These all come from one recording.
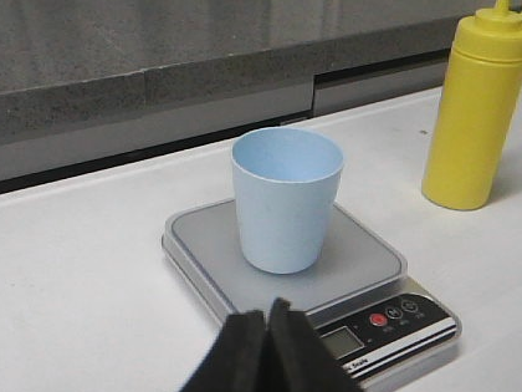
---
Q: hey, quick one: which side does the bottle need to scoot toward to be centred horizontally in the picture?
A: left
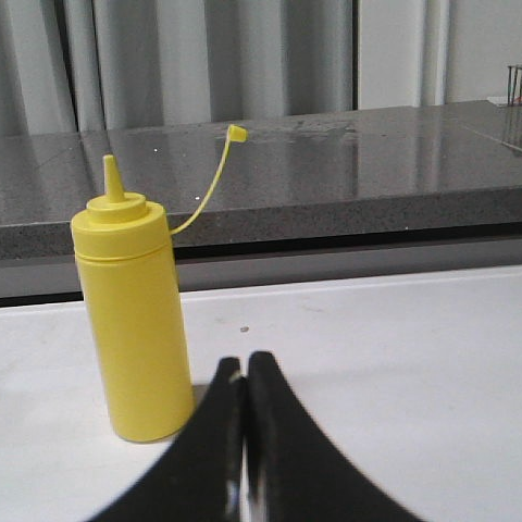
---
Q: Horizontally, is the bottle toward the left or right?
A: left
